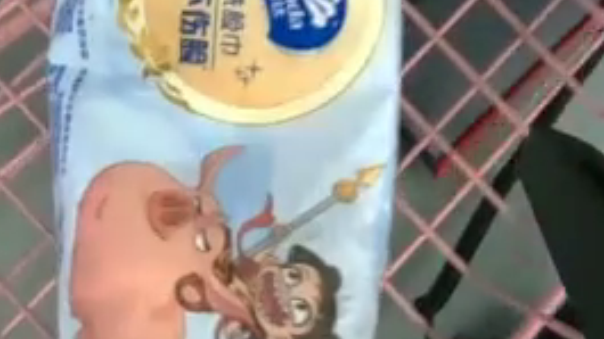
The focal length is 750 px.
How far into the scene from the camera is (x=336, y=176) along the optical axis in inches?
6.53

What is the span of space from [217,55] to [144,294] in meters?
0.05

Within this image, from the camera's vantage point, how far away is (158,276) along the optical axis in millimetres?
159

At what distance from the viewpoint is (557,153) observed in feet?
0.40

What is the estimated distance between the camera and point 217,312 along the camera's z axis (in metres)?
0.16

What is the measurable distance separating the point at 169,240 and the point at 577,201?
0.266 feet

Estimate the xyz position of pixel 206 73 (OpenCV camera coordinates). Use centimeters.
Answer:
(-2.2, -2.1, 16.5)

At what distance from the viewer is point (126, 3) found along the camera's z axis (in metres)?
0.17

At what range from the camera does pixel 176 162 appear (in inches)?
6.42

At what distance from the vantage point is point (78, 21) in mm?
170

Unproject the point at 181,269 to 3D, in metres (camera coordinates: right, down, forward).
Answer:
(-0.026, 0.021, 0.159)

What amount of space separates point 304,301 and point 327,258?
10 millimetres

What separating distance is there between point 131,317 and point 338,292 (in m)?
0.04

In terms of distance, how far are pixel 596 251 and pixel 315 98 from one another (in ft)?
0.23

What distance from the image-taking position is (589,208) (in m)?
0.11

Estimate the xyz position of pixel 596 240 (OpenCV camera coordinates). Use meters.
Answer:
(0.040, 0.010, 0.113)

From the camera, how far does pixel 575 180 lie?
118 mm

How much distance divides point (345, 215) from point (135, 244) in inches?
1.79
